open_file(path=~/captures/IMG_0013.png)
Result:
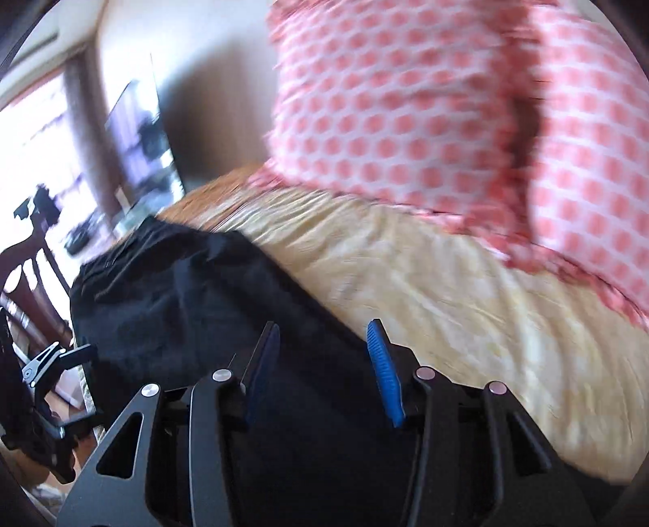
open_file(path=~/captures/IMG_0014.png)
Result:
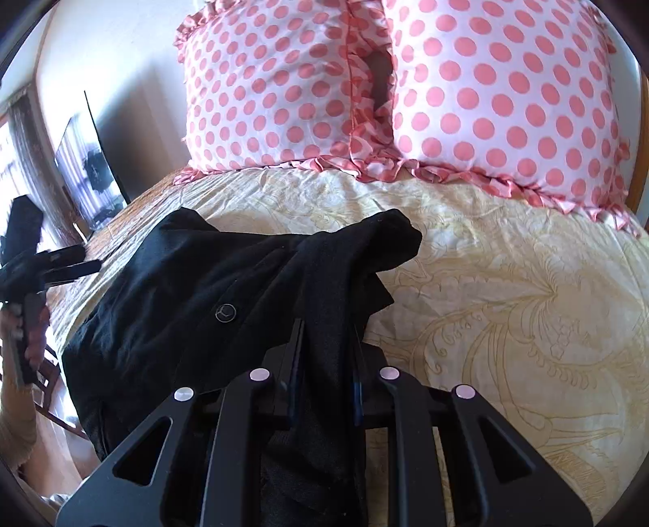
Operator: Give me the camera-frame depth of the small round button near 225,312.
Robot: I'd say 14.4cm.
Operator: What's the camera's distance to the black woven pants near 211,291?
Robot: Maybe 16.3cm.
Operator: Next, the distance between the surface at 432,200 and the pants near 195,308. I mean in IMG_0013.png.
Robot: ~31.4cm
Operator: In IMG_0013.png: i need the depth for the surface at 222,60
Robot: 52.9cm.
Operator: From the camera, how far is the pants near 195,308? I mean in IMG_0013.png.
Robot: 23.2cm from the camera.
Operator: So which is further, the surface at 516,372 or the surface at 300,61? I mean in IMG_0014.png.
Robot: The surface at 300,61 is the farther one.
